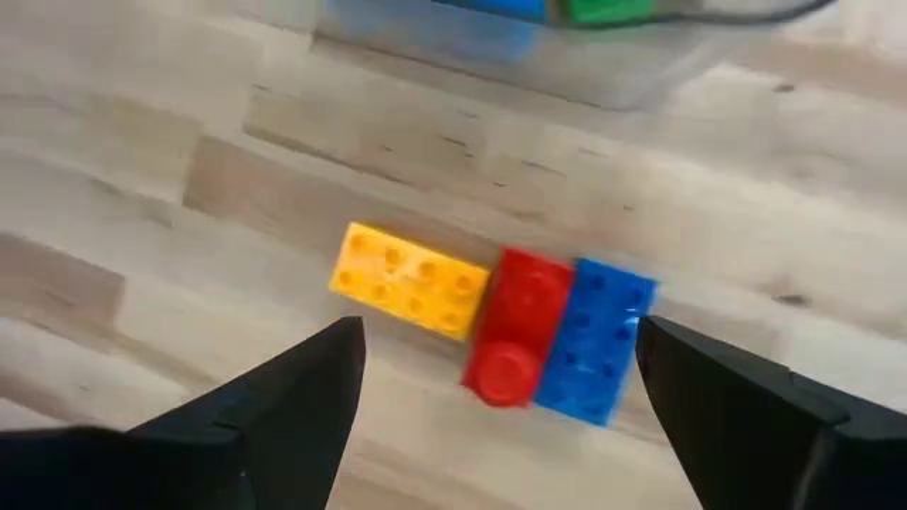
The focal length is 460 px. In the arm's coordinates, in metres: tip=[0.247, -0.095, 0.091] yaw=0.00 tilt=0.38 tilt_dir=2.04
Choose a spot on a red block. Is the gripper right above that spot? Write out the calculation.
Red block: at (533, 281)
Going straight down, the gripper lands at: (522, 297)
Offset right in the picture ≈ 0.004 m
Offset up in the picture ≈ 0.006 m
Picture right, in the arm's axes = (cos(yaw), sin(yaw)) = (cos(0.00), sin(0.00)) = (1.000, 0.000)
Picture up, in the arm's axes = (-sin(yaw), cos(yaw)) = (0.000, 1.000)
Move = offset right × picture right + offset up × picture up = 0.004 × (1.000, 0.000) + 0.006 × (0.000, 1.000) = (0.004, 0.006) m
New position = tip + move = (0.247, -0.095) + (0.004, 0.006) = (0.251, -0.089) m
Distance to move = √(0.004² + 0.006²) = 0.007 m
Lined up (within 0.02 m)? 0.007 < 0.02, so yes
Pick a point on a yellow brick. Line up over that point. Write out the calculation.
Yellow brick: at (394, 275)
Going straight down, the gripper lands at: (522, 297)
Offset right in the picture ≈ -0.055 m
Offset up in the picture ≈ 0.008 m
Picture right, in the arm's axes = (cos(yaw), sin(yaw)) = (cos(0.00), sin(0.00)) = (1.000, 0.000)
Picture up, in the arm's axes = (-sin(yaw), cos(yaw)) = (0.000, 1.000)
Move = offset right × picture right + offset up × picture up = -0.055 × (1.000, 0.000) + 0.008 × (0.000, 1.000) = (-0.055, 0.008) m
New position = tip + move = (0.247, -0.095) + (-0.055, 0.008) = (0.192, -0.087) m
Distance to move = √((-0.055)² + 0.008²) = 0.056 m
Lined up already (within 0.02 m)? 0.056 ≥ 0.02, so no
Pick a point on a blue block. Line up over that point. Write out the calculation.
Blue block: at (612, 295)
Going straight down, the gripper lands at: (522, 297)
Offset right in the picture ≈ 0.036 m
Offset up in the picture ≈ 0.000 m
Picture right, in the arm's axes = (cos(yaw), sin(yaw)) = (cos(0.00), sin(0.00)) = (1.000, 0.000)
Picture up, in the arm's axes = (-sin(yaw), cos(yaw)) = (0.000, 1.000)
Move = offset right × picture right + offset up × picture up = 0.036 × (1.000, 0.000) + 0.000 × (0.000, 1.000) = (0.036, 0.000) m
New position = tip + move = (0.247, -0.095) + (0.036, 0.000) = (0.283, -0.095) m
Distance to move = √(0.036² + 0.000²) = 0.036 m
Lined up already (within 0.02 m)? 0.036 ≥ 0.02, so no
